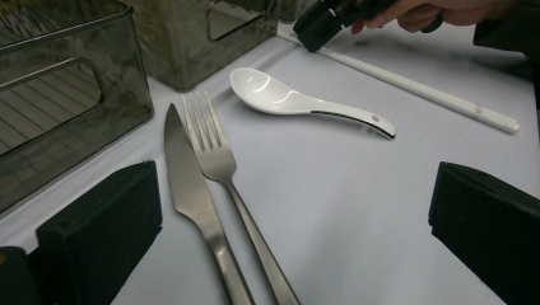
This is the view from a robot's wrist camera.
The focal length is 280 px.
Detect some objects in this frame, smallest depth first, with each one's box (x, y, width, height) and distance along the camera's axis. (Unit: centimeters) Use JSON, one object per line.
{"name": "silver metal knife", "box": [164, 104, 91, 201], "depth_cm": 16.7}
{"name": "silver metal fork", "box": [182, 92, 117, 213], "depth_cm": 18.4}
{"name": "clear gray plastic bin", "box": [122, 0, 157, 92], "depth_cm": 20.3}
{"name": "white spoon", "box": [229, 67, 167, 72], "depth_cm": 22.3}
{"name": "clear gray plastic bin", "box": [0, 0, 153, 214], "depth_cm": 22.5}
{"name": "white chopsticks", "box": [278, 30, 242, 105], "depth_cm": 23.9}

